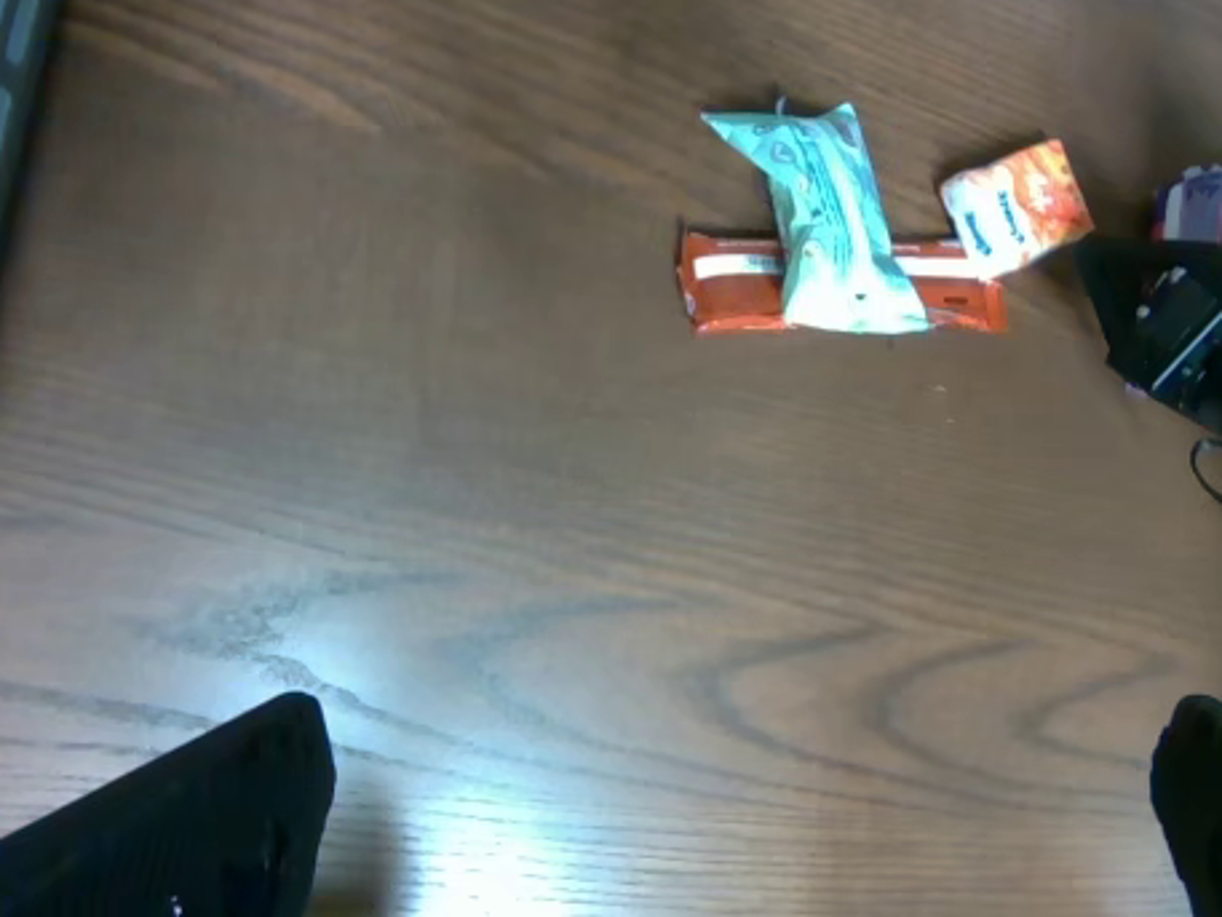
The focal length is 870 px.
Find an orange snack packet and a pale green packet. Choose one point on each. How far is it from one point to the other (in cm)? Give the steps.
Orange snack packet: pixel (725, 266), depth ~ 40.2 cm
Pale green packet: pixel (851, 292), depth ~ 37.8 cm
Gap across the image ~ 5.7 cm
Depth gap = 40.2 - 37.8 = 2.4 cm
Straight-line distance = sqrt(gap across the image**2 + depth gap**2) = sqrt(5.7**2 + 2.4**2) = 6.2 cm
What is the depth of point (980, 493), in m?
0.469
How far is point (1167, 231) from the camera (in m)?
0.484
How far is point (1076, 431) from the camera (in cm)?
48.8
